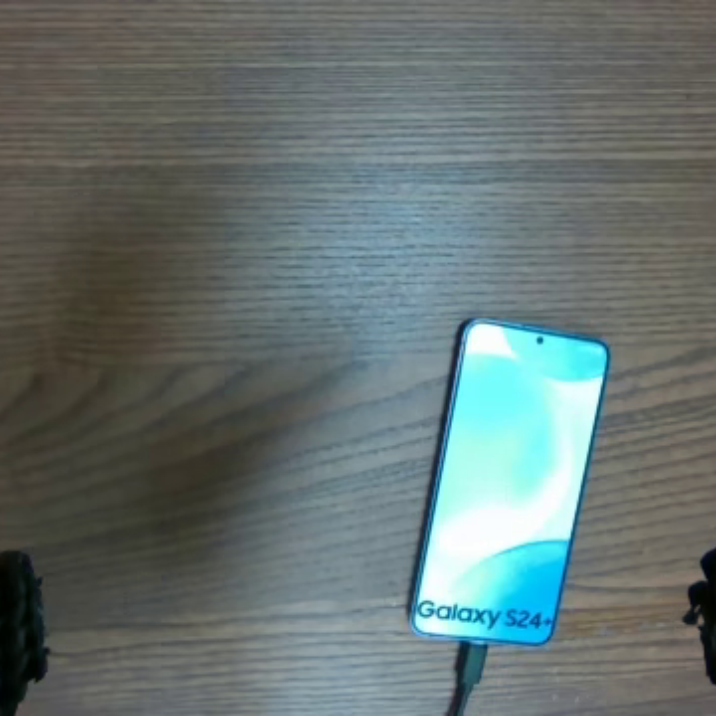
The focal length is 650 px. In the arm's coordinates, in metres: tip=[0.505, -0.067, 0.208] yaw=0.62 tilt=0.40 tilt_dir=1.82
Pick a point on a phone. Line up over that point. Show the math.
Phone: pixel (532, 370)
Going straight down, the gripper lands at: (282, 394)
Gap right in the image ≈ 0.118 m
Gap up in the image ≈ 0.012 m
Image right, in the arm's axes = (cos(yaw), sin(yaw)) = (cos(0.62), sin(0.62)) = (0.814, 0.581)
Image up, in the arm's axes = (-sin(yaw), cos(yaw)) = (-0.581, 0.814)
Move = gap right × image right + gap up × image up = 0.118 × (0.814, 0.581) + 0.012 × (-0.581, 0.814) = (0.089, 0.078) m
Target = tip + move = (0.505, -0.067) + (0.089, 0.078) = (0.594, 0.011) m
Distance to move = √(0.089² + 0.078²) = 0.118 m
Already lined up (within 0.02 m)? 0.118 ≥ 0.02, so no
